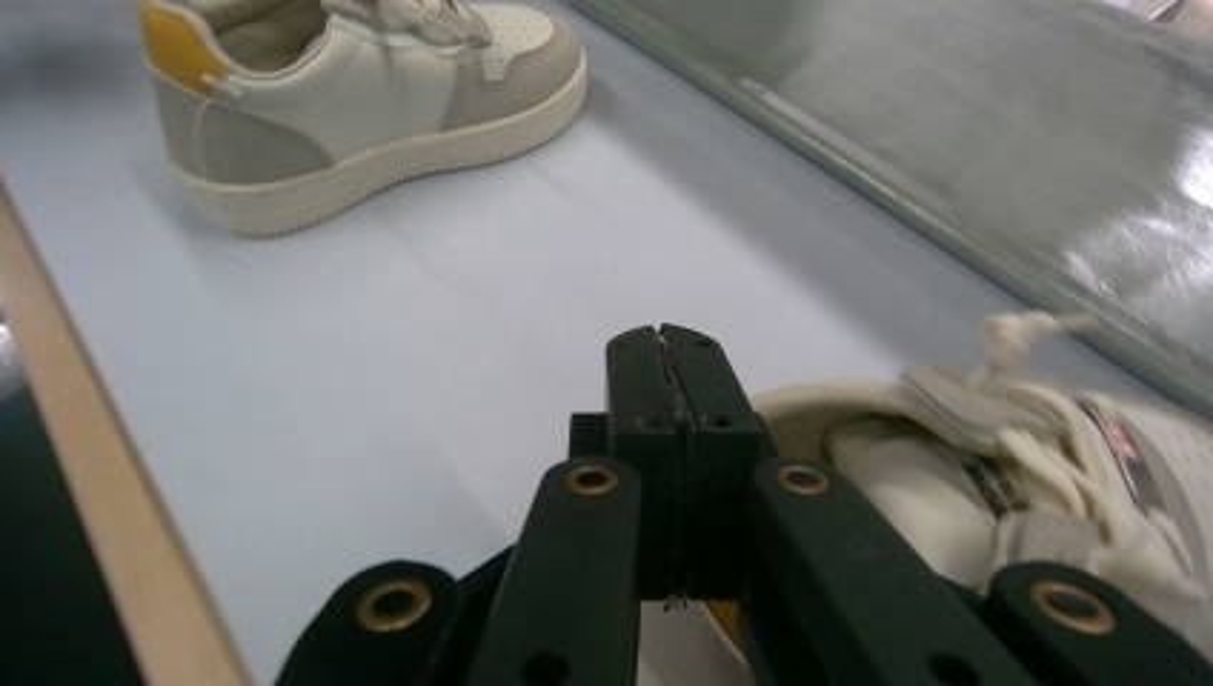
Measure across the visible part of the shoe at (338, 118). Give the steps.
Real size ≈ 14.4 cm
Opposite edges: (161, 118), (573, 118)
Size in pixels = 573 - 161 = 412 px
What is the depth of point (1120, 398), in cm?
20.0
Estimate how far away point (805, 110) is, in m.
0.286
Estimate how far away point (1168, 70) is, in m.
0.327
